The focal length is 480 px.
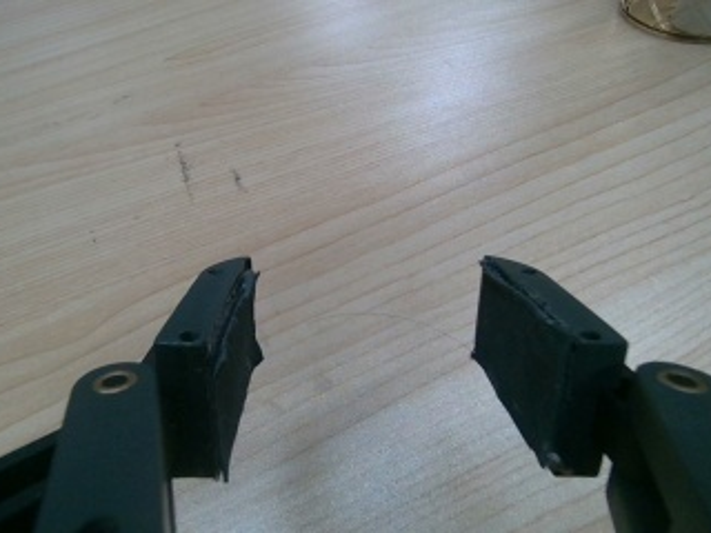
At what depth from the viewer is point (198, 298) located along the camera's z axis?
8.3 centimetres

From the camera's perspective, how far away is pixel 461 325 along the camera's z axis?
0.16 m

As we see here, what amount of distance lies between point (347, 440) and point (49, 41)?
0.32 meters

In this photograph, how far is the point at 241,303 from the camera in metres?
0.09

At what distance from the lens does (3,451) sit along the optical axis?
0.455 feet

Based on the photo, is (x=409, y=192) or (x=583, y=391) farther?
(x=409, y=192)

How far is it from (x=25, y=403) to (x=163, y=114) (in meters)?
0.15

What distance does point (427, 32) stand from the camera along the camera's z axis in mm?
265

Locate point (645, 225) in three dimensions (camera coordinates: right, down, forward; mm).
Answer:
(102, -14, 177)

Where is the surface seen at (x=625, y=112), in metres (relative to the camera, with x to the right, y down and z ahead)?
(0.115, -0.066, 0.215)

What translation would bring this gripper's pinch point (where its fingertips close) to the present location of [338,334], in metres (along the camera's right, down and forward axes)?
(-0.006, 0.015, 0.044)

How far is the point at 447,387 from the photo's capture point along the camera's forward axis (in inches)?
5.72

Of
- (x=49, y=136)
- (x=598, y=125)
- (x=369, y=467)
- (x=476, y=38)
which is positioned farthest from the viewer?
(x=476, y=38)

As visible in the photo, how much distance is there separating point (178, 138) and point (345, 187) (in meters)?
0.09

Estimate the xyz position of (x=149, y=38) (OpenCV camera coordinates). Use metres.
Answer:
(-0.126, -0.139, 0.284)

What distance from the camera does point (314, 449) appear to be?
0.446ft

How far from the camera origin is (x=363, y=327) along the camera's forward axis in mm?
159

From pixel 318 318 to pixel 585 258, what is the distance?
93 mm

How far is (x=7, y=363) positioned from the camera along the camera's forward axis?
6.19 inches

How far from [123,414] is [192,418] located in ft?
0.05

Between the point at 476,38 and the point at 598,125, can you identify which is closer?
the point at 598,125

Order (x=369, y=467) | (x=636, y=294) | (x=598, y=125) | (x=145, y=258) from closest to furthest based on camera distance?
(x=369, y=467), (x=636, y=294), (x=145, y=258), (x=598, y=125)

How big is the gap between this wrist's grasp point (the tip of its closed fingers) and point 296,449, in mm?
53

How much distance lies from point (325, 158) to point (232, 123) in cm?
5.5

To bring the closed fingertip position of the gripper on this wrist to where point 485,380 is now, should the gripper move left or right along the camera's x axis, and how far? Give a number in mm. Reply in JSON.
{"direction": "right", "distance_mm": 38}

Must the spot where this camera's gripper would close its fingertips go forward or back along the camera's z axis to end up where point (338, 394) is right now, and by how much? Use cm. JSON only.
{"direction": "forward", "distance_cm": 3.1}

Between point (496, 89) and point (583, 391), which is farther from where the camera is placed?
point (496, 89)
